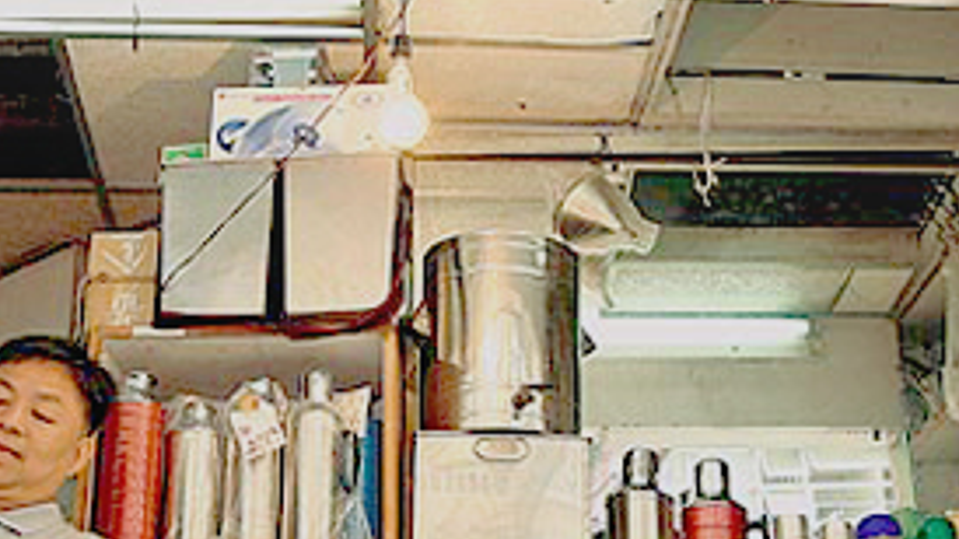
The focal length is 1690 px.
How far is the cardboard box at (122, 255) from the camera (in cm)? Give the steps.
Edges: (86, 254), (158, 254)
Physical size ≈ 16.9 cm
Size in pixels = 158 - 86 = 72 px
Depth = focal length × physical size / size in pixels = 1690 × 16.9 / 72 = 396.7 cm
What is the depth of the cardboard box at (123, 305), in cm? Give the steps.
Edges: (82, 308), (155, 308)
Physical size ≈ 16.8 cm
Size in pixels = 155 - 82 = 73 px
Depth = focal length × physical size / size in pixels = 1690 × 16.8 / 73 = 388.9 cm
